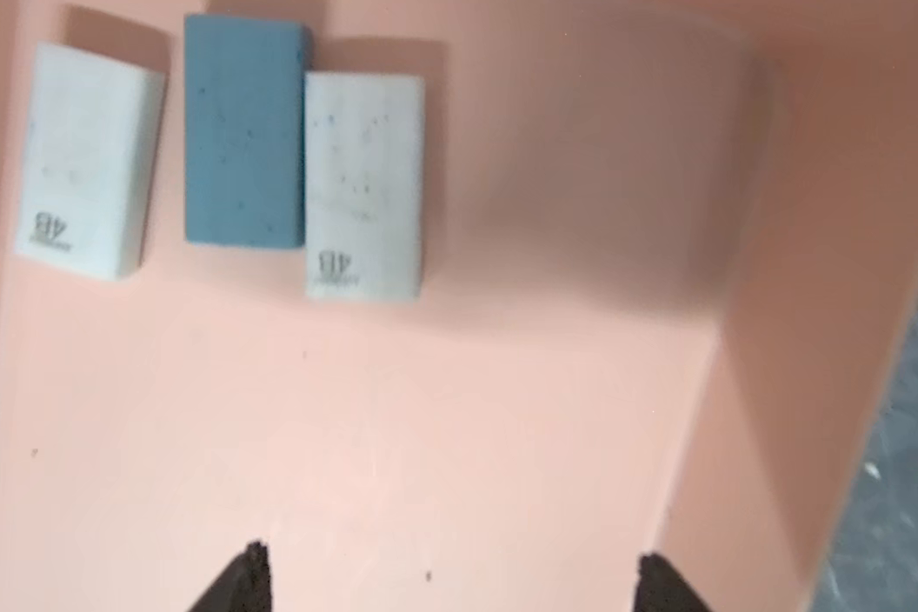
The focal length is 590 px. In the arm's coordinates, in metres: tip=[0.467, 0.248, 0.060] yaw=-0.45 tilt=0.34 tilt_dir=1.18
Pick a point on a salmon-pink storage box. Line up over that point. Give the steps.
Salmon-pink storage box: at (683, 35)
Going straight down, the gripper lands at: (468, 448)
Error right in the picture ≈ 0.046 m
Error up in the picture ≈ 0.090 m
Picture right, in the arm's axes = (cos(yaw), sin(yaw)) = (cos(-0.45), sin(-0.45)) = (0.900, -0.435)
Picture up, in the arm's axes = (-sin(yaw), cos(yaw)) = (0.435, 0.900)
Move = error right × picture right + error up × picture up = 0.046 × (0.900, -0.435) + 0.090 × (0.435, 0.900) = (0.081, 0.061) m
Target = tip + move = (0.467, 0.248) + (0.081, 0.061) = (0.548, 0.309) m
Length of the move = √(0.081² + 0.061²) = 0.101 m
Lined up before the move (within 0.02 m)? 0.101 ≥ 0.02, so no
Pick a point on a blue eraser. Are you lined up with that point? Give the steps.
Blue eraser: at (242, 56)
Going straight down, the gripper lands at: (468, 448)
Error right in the picture ≈ -0.046 m
Error up in the picture ≈ 0.083 m
Picture right, in the arm's axes = (cos(yaw), sin(yaw)) = (cos(-0.45), sin(-0.45)) = (0.900, -0.435)
Picture up, in the arm's axes = (-sin(yaw), cos(yaw)) = (0.435, 0.900)
Move = error right × picture right + error up × picture up = -0.046 × (0.900, -0.435) + 0.083 × (0.435, 0.900) = (-0.005, 0.095) m
Target = tip + move = (0.467, 0.248) + (-0.005, 0.095) = (0.462, 0.343) m
Length of the move = √((-0.005)² + 0.095²) = 0.095 m
Lined up (within 0.02 m)? 0.095 ≥ 0.02, so no
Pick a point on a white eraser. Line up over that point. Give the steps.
White eraser: at (92, 136)
Going straight down, the gripper lands at: (468, 448)
Error right in the picture ≈ -0.080 m
Error up in the picture ≈ 0.068 m
Picture right, in the arm's axes = (cos(yaw), sin(yaw)) = (cos(-0.45), sin(-0.45)) = (0.900, -0.435)
Picture up, in the arm's axes = (-sin(yaw), cos(yaw)) = (0.435, 0.900)
Move = error right × picture right + error up × picture up = -0.080 × (0.900, -0.435) + 0.068 × (0.435, 0.900) = (-0.042, 0.096) m
Target = tip + move = (0.467, 0.248) + (-0.042, 0.096) = (0.425, 0.344) m
Length of the move = √((-0.042)² + 0.096²) = 0.105 m
Lined up before the move (within 0.02 m)? 0.105 ≥ 0.02, so no
